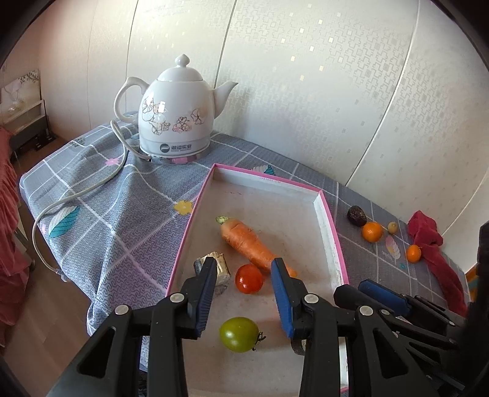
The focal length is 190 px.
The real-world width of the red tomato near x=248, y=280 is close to 27 mm.
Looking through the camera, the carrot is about 202 mm away.
